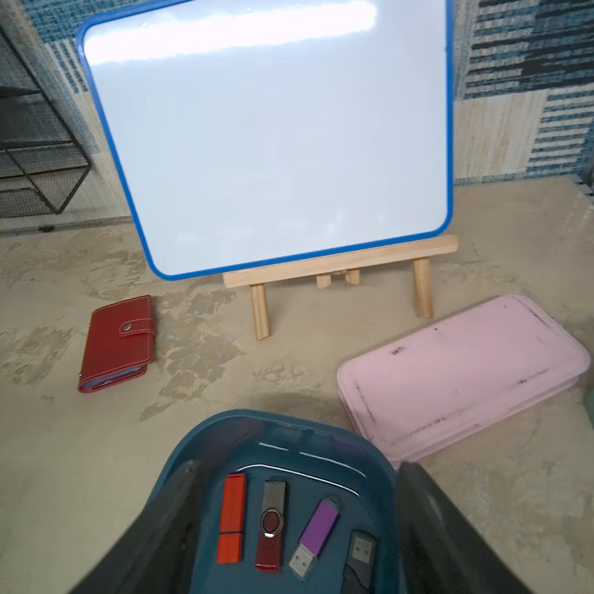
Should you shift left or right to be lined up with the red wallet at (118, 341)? left
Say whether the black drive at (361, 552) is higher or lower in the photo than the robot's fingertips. lower
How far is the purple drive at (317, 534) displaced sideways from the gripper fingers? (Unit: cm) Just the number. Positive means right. +1.2
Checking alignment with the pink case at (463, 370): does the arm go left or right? right
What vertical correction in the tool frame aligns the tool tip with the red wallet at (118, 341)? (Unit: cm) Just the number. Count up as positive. -13.2
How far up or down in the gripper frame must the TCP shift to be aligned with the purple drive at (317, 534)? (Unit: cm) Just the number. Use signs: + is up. -16.7
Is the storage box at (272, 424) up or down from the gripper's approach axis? down
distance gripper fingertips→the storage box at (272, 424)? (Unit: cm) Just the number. 16.1
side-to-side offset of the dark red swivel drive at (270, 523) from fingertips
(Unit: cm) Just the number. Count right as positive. -2.3
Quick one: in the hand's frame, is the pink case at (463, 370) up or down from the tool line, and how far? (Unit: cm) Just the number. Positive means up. -9.4
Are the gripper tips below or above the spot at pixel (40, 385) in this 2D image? below
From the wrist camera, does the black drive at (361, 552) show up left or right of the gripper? right
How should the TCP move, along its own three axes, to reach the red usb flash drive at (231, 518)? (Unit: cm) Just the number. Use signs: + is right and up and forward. (-5.3, -17.1, +9.5)
